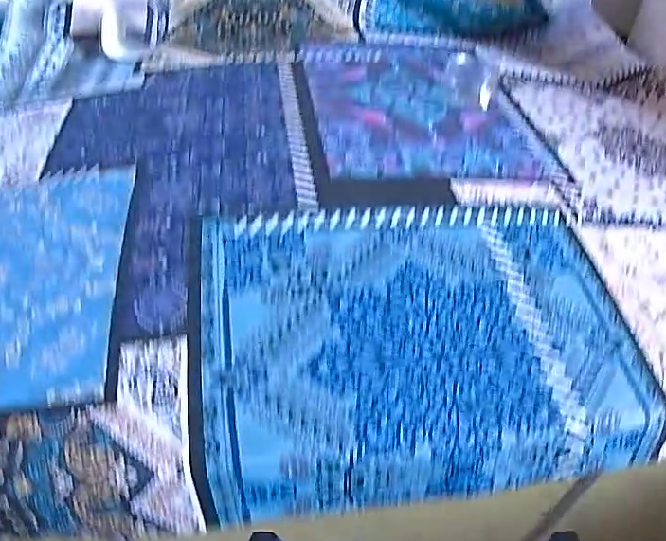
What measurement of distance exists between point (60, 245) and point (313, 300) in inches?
6.76

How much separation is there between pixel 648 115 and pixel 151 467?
0.600m

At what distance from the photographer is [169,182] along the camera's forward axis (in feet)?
1.304

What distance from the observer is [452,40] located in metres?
0.643

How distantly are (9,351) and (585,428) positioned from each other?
12.39 inches

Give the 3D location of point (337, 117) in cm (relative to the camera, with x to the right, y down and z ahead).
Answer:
(0.1, -12.7, 47.3)

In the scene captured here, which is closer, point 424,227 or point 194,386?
point 194,386

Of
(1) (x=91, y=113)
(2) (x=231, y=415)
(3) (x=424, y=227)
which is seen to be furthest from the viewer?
(1) (x=91, y=113)

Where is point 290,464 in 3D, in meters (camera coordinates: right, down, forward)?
(-0.020, 0.086, 0.250)

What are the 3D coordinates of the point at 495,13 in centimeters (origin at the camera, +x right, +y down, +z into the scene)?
(17.7, -31.2, 62.5)

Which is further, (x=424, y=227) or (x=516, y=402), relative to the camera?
(x=424, y=227)

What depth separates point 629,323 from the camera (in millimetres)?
326

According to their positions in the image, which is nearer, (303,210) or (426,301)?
(426,301)

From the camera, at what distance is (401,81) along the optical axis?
0.539 meters

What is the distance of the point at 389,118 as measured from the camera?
1.574ft

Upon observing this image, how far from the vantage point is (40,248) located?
0.346 meters

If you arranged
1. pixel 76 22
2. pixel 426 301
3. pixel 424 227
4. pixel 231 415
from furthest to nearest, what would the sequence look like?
1. pixel 76 22
2. pixel 424 227
3. pixel 426 301
4. pixel 231 415

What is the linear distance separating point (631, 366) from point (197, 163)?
0.321 m

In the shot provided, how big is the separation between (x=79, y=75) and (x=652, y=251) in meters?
0.549

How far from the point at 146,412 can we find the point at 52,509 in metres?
0.067

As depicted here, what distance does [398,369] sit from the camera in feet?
0.954

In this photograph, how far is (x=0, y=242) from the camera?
35.1cm

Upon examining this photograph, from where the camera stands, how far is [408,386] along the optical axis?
28.3cm
